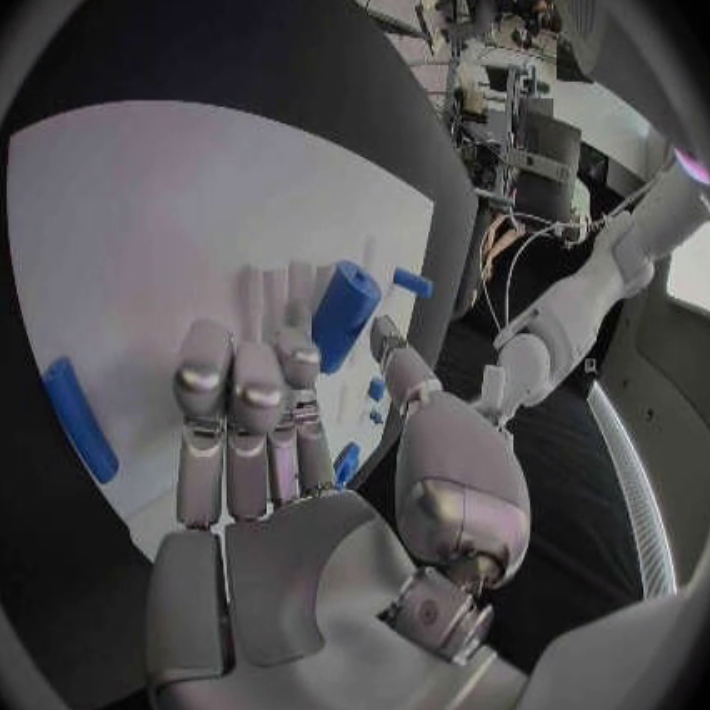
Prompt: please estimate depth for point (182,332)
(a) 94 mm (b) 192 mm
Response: (a)

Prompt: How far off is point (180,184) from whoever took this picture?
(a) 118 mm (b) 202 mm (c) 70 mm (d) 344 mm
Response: (c)

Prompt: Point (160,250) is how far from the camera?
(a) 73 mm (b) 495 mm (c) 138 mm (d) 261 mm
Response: (a)

